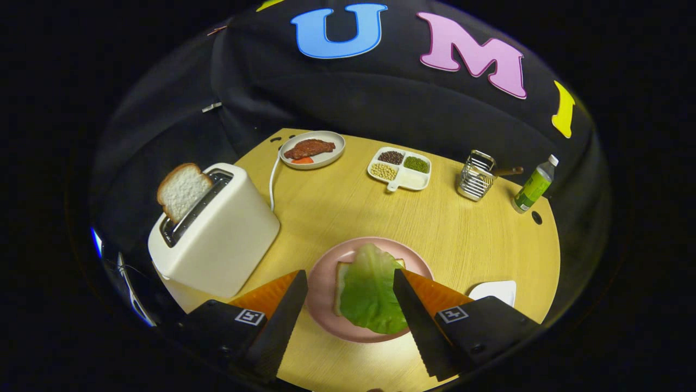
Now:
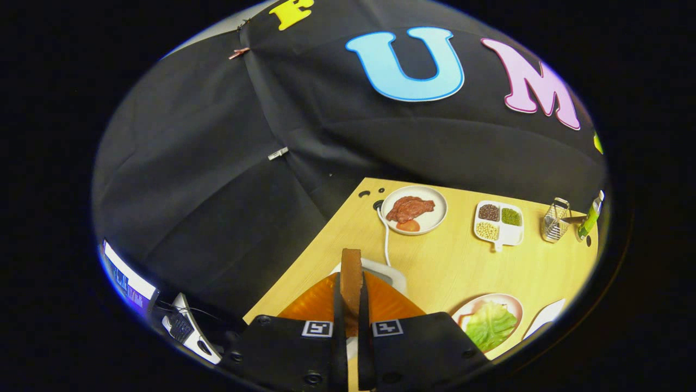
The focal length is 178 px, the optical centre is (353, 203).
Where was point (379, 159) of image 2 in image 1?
[299, 113]
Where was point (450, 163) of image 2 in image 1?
[359, 113]
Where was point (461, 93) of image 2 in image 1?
[376, 53]
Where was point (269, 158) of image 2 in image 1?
[203, 110]
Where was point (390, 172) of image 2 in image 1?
[307, 124]
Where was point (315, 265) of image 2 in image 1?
hidden
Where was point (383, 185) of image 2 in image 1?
[295, 133]
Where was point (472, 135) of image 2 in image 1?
[383, 87]
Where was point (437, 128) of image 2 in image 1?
[348, 80]
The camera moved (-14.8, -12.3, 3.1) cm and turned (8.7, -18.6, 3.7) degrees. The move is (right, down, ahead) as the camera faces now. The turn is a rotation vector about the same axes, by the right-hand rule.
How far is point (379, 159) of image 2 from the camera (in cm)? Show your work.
Same point in image 1: (299, 113)
Lens distortion: too large to triangulate
Depth by eye ≈ 69.7 cm
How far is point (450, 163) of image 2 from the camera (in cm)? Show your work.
Same point in image 1: (359, 113)
Lens distortion: too large to triangulate
Depth by eye ≈ 53.4 cm
